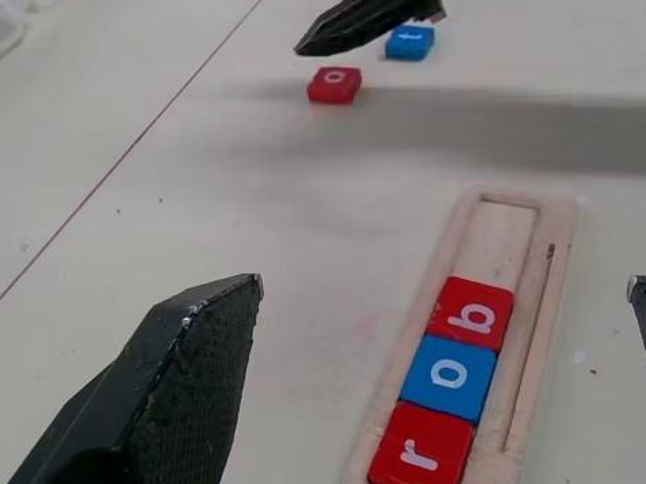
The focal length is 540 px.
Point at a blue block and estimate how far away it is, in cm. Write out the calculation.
Location: (411, 41)
Edge pixels: (388, 41), (431, 45)
Apparent size = √((431 − 388)² + (45 − 41)²) = 43 px
Actual size ≈ 3.1 cm
Depth = focal length × actual size / apparent size = 540 × 3.1 / 43 = 38.9 cm
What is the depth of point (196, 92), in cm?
37.1
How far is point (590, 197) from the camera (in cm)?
27.6
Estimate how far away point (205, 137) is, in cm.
33.5
